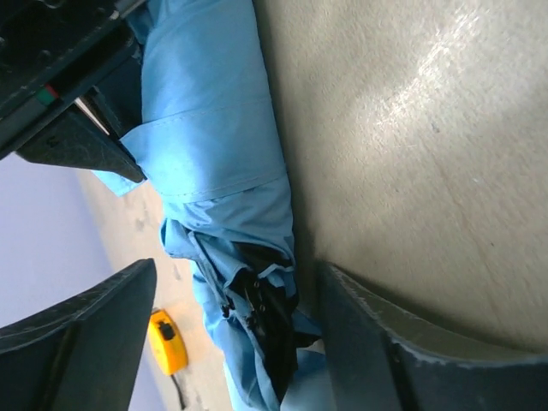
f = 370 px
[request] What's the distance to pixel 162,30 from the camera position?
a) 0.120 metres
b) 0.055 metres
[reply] a
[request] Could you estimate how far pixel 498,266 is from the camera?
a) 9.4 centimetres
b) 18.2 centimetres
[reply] a
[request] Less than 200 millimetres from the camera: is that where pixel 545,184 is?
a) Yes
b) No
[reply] a
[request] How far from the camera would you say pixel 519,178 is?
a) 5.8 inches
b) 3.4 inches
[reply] b
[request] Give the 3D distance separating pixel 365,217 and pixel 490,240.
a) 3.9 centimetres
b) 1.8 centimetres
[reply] a
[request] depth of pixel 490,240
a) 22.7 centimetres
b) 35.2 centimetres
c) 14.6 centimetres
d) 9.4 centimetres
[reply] d
